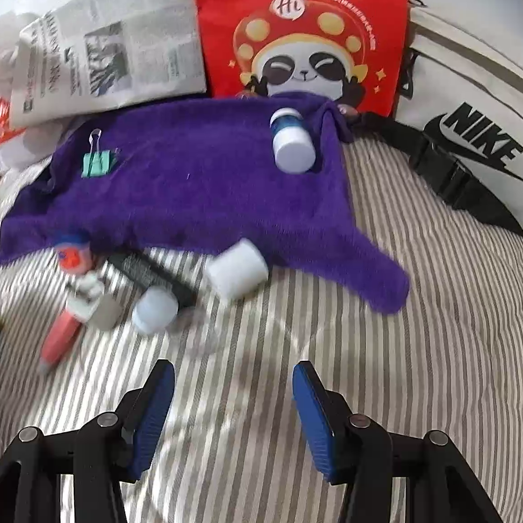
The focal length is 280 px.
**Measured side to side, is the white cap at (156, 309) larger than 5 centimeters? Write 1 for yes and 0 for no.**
0

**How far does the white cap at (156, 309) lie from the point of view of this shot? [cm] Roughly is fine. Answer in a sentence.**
Along the camera's viewing axis, the white cap at (156, 309) is 16 centimeters out.

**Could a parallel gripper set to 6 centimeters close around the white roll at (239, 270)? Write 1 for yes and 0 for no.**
1

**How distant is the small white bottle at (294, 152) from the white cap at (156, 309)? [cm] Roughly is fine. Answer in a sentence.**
The estimated distance from the small white bottle at (294, 152) to the white cap at (156, 309) is 17 centimeters.

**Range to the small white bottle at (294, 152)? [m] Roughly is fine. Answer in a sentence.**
Measured from the camera, the small white bottle at (294, 152) is 0.21 meters away.

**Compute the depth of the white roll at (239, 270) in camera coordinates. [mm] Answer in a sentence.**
The white roll at (239, 270) has a depth from the camera of 160 millimeters.

